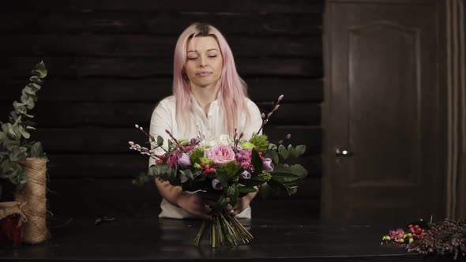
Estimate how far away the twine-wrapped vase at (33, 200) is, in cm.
211.1
